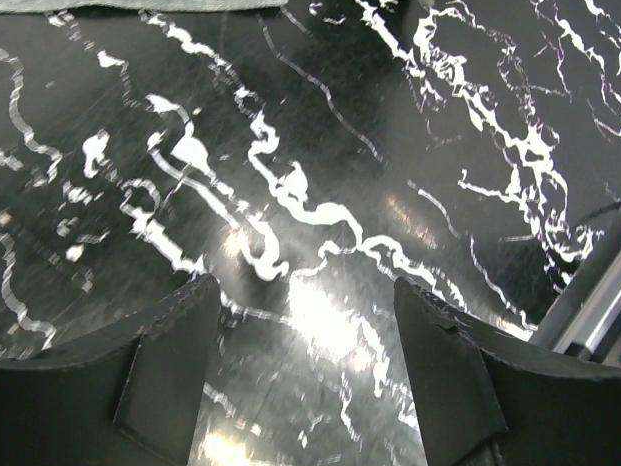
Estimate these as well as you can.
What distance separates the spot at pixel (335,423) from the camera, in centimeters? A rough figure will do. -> approx. 24 cm
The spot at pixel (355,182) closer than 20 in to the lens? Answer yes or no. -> yes
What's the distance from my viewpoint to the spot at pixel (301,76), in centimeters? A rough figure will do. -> approx. 24 cm
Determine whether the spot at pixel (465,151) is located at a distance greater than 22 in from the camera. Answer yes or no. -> no
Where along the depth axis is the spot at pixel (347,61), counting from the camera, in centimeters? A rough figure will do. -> approx. 24 cm
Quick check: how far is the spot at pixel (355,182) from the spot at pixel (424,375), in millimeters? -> approx. 152 mm
